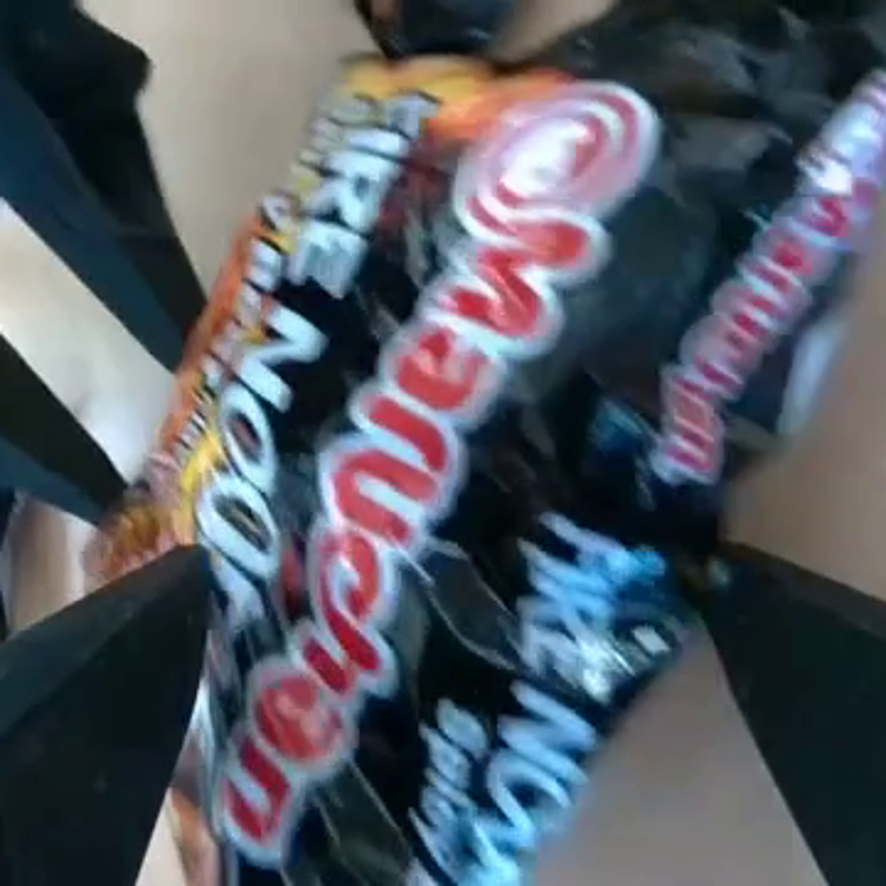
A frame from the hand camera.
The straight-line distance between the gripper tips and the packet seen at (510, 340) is 37 mm.
